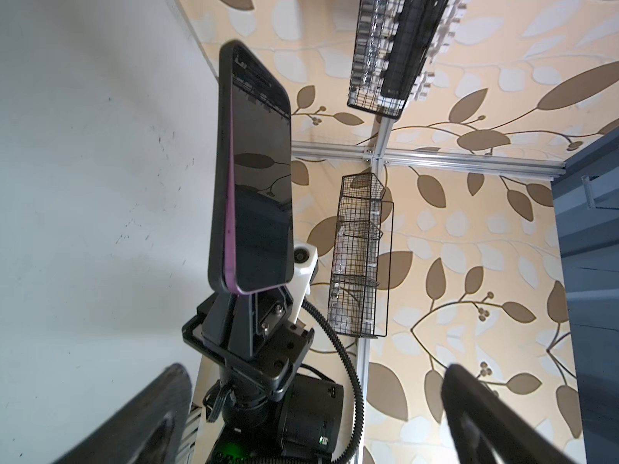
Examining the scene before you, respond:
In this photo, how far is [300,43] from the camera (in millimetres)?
522

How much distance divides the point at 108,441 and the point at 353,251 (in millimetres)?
672

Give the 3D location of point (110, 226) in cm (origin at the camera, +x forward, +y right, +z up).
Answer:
(36.9, -27.7, 0.7)

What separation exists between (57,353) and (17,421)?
6.2 cm

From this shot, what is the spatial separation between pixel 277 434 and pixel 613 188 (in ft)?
10.017

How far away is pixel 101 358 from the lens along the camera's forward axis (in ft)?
1.233

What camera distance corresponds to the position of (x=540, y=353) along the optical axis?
2.094ft

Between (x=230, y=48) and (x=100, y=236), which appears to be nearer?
(x=230, y=48)

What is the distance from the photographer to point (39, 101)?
0.896 feet

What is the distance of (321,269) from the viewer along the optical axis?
0.752 m

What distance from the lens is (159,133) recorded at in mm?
442

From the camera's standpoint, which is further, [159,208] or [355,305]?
[355,305]

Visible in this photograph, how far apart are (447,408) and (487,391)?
20 millimetres

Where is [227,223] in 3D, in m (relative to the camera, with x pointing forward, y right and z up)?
(0.150, -0.047, 0.005)

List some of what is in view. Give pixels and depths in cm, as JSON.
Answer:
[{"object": "black phone case", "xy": [224, 161], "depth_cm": 15.1}]

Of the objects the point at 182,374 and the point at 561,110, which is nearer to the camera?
the point at 182,374

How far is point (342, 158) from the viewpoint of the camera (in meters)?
0.840

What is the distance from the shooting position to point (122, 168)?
14.89 inches
